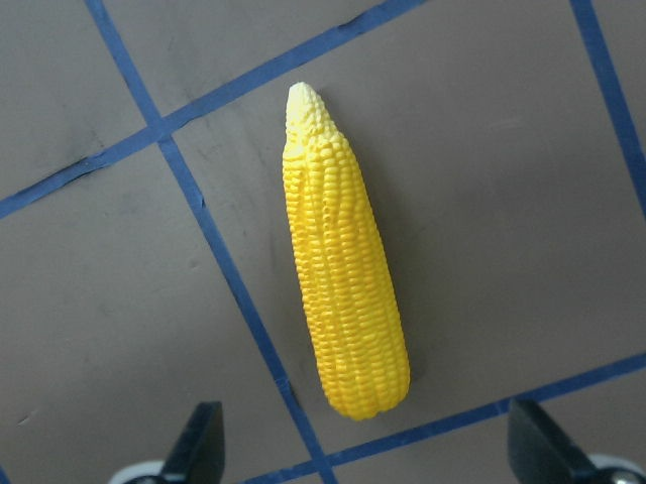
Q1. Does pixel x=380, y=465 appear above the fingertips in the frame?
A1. no

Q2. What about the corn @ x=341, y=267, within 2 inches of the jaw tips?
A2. no

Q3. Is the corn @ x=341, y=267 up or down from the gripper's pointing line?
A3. up

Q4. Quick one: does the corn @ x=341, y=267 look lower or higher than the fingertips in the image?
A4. higher

